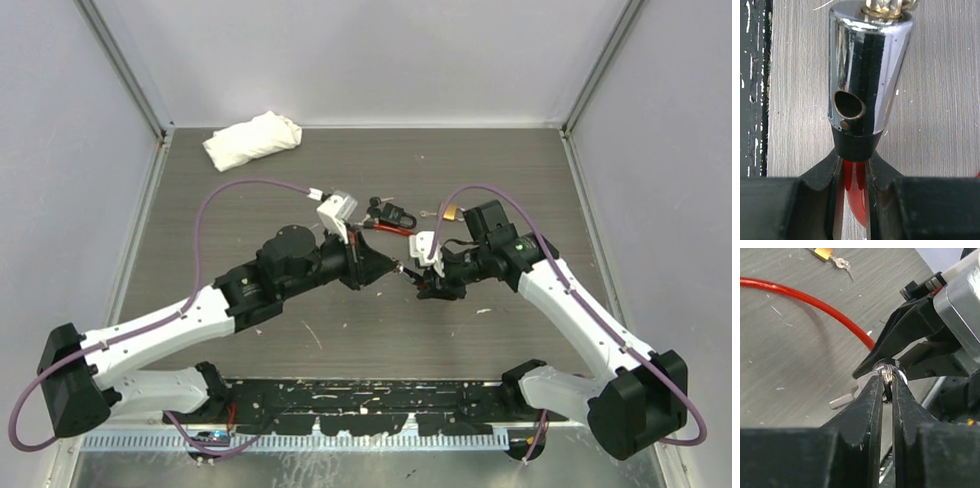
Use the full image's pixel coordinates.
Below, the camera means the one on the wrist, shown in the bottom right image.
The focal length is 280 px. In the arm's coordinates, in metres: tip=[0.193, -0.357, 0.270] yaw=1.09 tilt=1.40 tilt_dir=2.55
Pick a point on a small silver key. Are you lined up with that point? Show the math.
Small silver key: at (888, 371)
Where the gripper would land, going straight down: (773, 444)
Offset right in the image ≈ 0.006 m
Offset up in the image ≈ 0.010 m
Image right, in the arm's axes = (cos(yaw), sin(yaw)) = (cos(1.09), sin(1.09)) = (0.462, 0.887)
Image up, in the arm's axes = (-sin(yaw), cos(yaw)) = (-0.887, 0.462)
Move = offset right × image right + offset up × image up = 0.006 × (0.462, 0.887) + 0.010 × (-0.887, 0.462) = (-0.006, 0.010) m
New position = tip + move = (0.193, -0.357) + (-0.006, 0.010) = (0.187, -0.347) m
Length of the move = √((-0.006)² + 0.010²) = 0.012 m
Lined up (within 0.02 m)? 0.012 < 0.02, so yes
